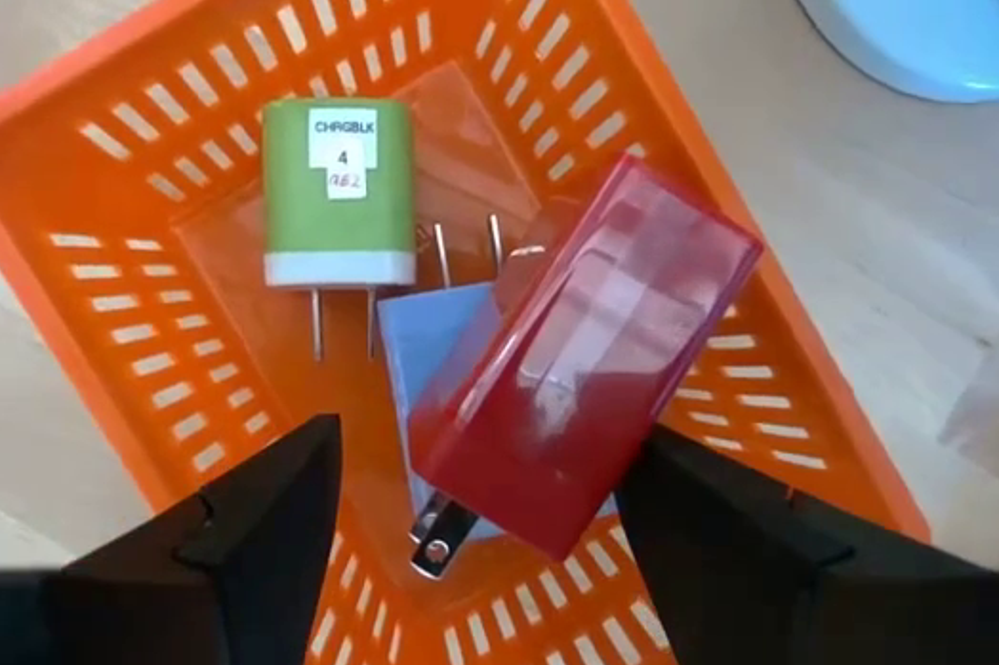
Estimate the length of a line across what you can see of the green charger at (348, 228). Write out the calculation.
Actual size ≈ 3.0 cm
Edge pixels: (267, 228), (414, 228)
Size in the image = 414 - 267 = 147 px
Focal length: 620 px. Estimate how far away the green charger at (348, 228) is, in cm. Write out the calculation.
Distance = focal length · actual size / size in the image = 620 · 3.0 / 147 = 12.7 cm
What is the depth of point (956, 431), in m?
0.167
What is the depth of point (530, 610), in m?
0.147
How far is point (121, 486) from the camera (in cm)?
16.1
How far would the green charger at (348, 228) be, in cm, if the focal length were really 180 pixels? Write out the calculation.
Distance = focal length · actual size / size in the image = 180 · 3.0 / 147 = 3.7 cm
